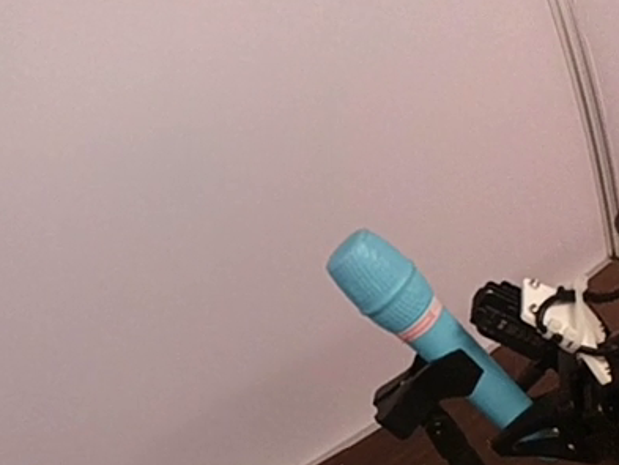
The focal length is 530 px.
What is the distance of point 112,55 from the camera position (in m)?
0.554

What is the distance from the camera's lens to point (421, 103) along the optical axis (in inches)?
27.88

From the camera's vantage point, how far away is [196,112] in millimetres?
595

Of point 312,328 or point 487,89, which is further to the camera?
point 487,89

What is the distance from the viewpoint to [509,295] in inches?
11.80

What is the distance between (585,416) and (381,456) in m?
0.387

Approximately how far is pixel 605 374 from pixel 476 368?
0.086 metres

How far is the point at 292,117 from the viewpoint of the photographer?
0.640 meters

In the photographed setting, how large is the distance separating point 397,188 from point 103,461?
512 mm

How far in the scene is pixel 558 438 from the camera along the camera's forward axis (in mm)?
303

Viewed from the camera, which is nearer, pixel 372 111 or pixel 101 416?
pixel 101 416

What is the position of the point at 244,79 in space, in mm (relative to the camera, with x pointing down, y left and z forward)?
(-183, 76, 614)

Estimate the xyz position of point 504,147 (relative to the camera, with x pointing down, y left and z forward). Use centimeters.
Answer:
(-13.5, -29.7, 77.1)

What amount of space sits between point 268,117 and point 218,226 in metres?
0.143

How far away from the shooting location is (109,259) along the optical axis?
56.5 centimetres

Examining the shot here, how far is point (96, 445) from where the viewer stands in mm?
561

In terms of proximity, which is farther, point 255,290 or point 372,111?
point 372,111

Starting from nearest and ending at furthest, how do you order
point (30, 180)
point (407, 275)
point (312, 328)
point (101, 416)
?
point (407, 275) → point (30, 180) → point (101, 416) → point (312, 328)

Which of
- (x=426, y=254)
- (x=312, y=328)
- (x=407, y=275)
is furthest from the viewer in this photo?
(x=426, y=254)

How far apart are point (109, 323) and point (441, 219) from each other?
46.0 cm

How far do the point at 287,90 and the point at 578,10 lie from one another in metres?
0.547

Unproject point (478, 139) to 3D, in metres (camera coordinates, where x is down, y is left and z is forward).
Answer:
(-0.140, -0.246, 0.749)

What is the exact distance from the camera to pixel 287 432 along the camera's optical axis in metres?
0.655
